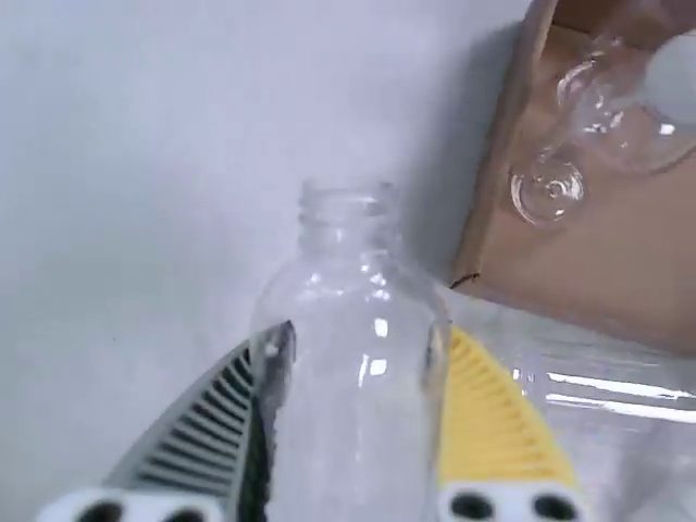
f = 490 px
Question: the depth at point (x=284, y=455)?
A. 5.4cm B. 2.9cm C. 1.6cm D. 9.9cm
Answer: D. 9.9cm

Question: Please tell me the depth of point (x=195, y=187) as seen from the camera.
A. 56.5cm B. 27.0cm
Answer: B. 27.0cm

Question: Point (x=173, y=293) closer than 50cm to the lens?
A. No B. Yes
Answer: B. Yes

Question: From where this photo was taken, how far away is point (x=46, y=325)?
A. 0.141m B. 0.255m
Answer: B. 0.255m

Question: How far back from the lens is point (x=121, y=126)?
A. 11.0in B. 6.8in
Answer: A. 11.0in

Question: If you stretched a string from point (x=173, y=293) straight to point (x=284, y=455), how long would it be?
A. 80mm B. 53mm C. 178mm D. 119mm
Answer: C. 178mm

